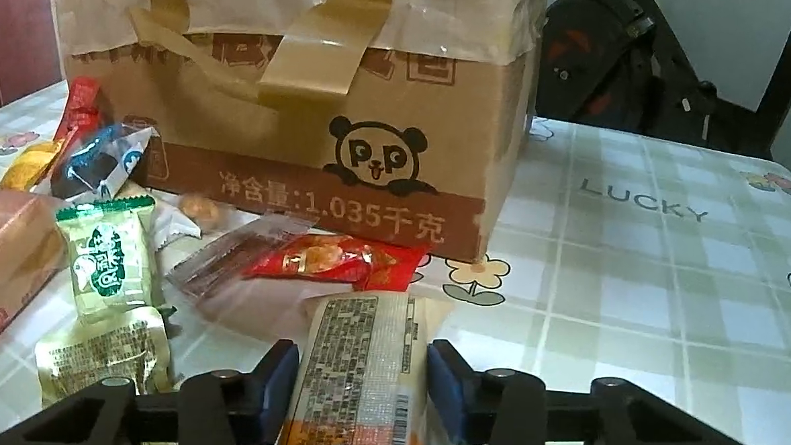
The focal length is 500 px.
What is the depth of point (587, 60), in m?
1.168
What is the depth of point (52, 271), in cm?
22.1
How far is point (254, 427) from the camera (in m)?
0.091
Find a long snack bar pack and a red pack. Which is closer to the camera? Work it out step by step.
Long snack bar pack: at (354, 425), depth ≈ 11.3 cm
Red pack: at (354, 261), depth ≈ 21.4 cm
Compare the depths: 11.3 < 21.4
Answer: long snack bar pack
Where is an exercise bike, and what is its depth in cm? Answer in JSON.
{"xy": [616, 67], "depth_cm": 109.7}
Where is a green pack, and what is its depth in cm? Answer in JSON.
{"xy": [112, 273], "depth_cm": 19.4}
